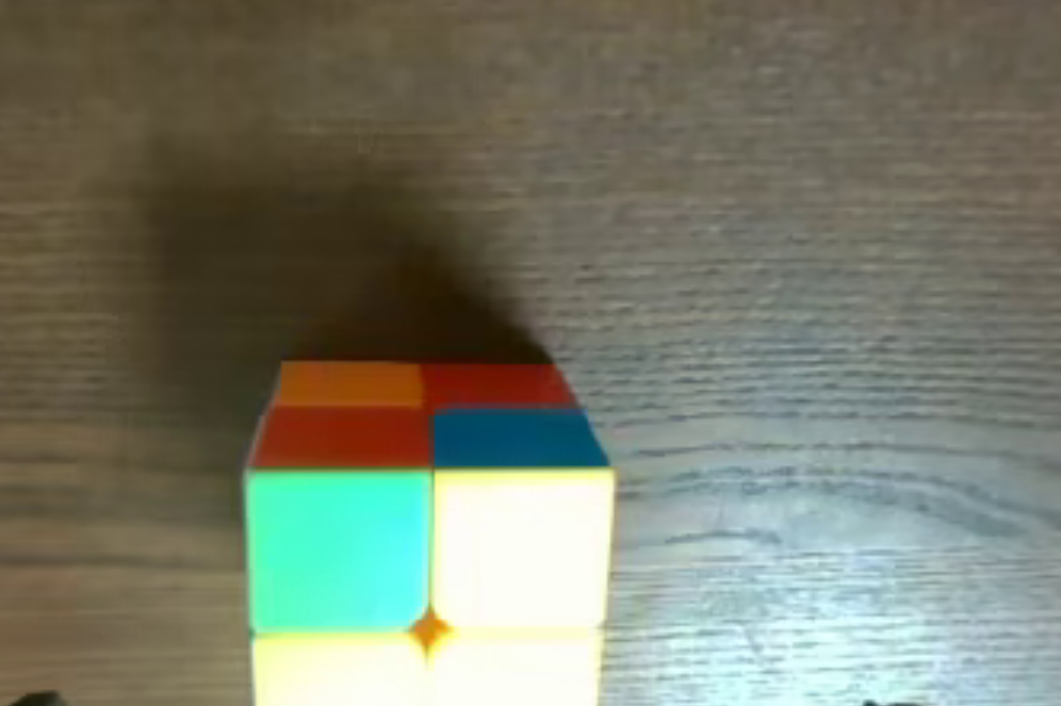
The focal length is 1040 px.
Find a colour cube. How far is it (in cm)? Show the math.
Location: (433, 474)
Opposite edges: (250, 570), (605, 570)
Apparent span = 605 - 250 = 355 px
Physical span ≈ 4.9 cm
Distance = focal length * physical span / apparent span = 1040 * 4.9 / 355 = 14.4 cm
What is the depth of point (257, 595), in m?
0.143
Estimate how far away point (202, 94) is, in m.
0.172
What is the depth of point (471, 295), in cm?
18.5
